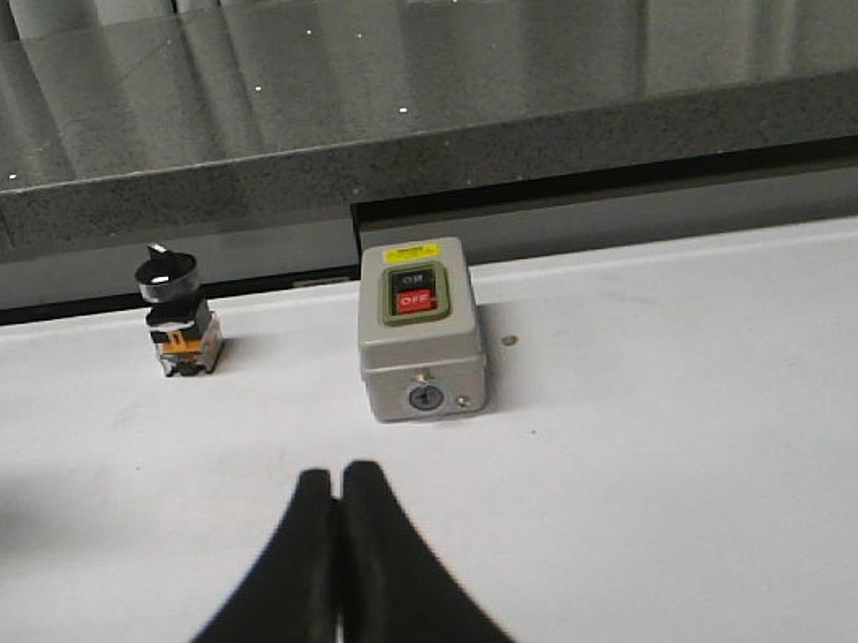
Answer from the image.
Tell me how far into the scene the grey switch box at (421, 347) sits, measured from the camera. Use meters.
0.368
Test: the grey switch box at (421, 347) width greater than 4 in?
no
